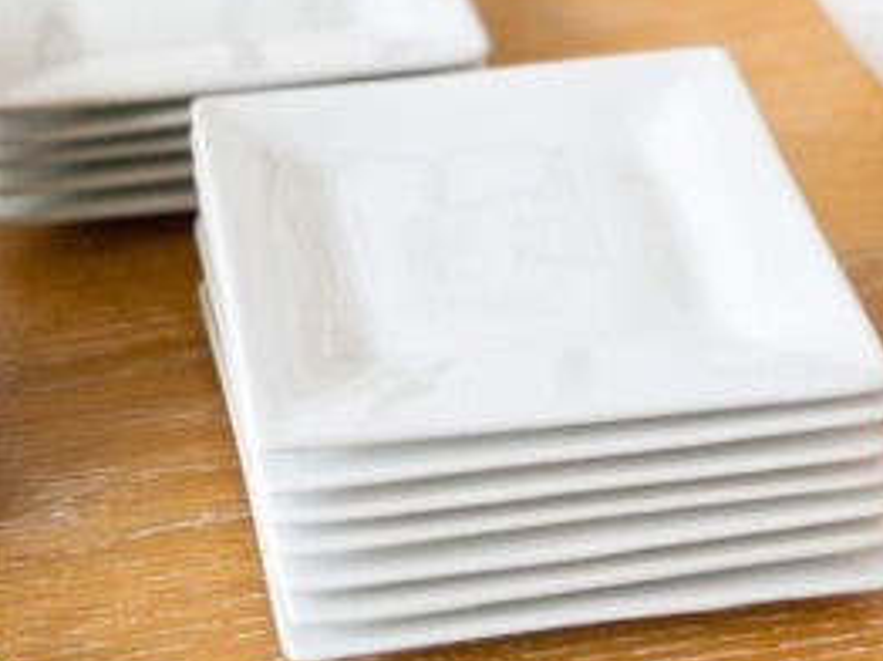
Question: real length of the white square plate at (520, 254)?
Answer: 5.4 inches

